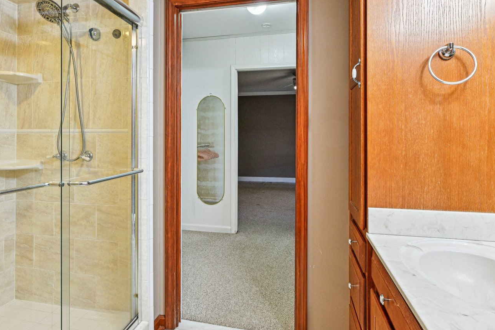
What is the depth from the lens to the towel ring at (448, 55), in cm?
114.9
